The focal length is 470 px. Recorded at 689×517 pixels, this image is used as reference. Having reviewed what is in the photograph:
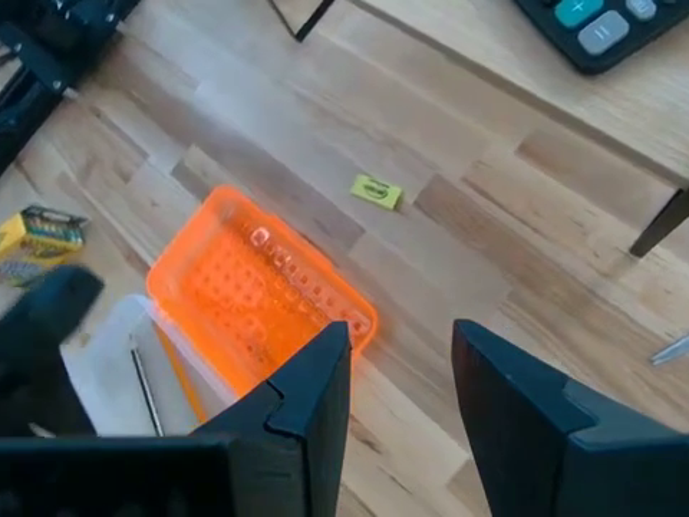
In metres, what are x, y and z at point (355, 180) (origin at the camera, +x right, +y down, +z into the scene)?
(0.011, -0.077, 0.460)

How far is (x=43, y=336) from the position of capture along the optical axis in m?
0.256

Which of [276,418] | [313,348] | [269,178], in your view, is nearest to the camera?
[276,418]

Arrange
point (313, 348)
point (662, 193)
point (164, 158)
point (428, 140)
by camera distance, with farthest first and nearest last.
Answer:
1. point (164, 158)
2. point (428, 140)
3. point (662, 193)
4. point (313, 348)

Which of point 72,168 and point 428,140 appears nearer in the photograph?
point 428,140

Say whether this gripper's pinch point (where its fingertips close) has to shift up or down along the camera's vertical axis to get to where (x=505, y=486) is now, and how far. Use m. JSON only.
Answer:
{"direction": "down", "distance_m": 0.019}

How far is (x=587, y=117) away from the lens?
253 mm

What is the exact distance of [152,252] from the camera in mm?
521

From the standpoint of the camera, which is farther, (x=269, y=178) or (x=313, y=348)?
(x=269, y=178)

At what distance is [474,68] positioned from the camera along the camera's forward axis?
295 mm

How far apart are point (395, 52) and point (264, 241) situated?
0.237 meters

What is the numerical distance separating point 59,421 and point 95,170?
15.28 inches

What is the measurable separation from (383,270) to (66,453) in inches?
15.65

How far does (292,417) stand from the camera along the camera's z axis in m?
0.063

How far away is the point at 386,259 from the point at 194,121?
0.288m

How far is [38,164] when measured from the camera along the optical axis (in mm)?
614

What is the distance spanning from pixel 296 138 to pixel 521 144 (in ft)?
0.741

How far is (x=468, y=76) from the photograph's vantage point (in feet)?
1.474

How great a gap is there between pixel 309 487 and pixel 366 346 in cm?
36.0

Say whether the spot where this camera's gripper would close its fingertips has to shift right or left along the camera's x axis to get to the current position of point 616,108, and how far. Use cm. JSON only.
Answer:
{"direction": "right", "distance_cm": 13.4}

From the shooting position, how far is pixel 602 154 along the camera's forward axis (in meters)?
0.394

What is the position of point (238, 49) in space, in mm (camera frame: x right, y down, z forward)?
(-122, -243, 547)

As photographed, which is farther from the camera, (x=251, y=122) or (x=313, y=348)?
(x=251, y=122)

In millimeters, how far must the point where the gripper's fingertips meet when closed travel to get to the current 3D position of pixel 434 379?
303

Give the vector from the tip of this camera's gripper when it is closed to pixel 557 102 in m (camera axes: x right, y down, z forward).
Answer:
(0.107, -0.108, 0.152)

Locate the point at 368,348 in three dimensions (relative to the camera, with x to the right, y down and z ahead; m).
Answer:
(0.022, 0.080, 0.417)

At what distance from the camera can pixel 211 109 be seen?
0.540 meters
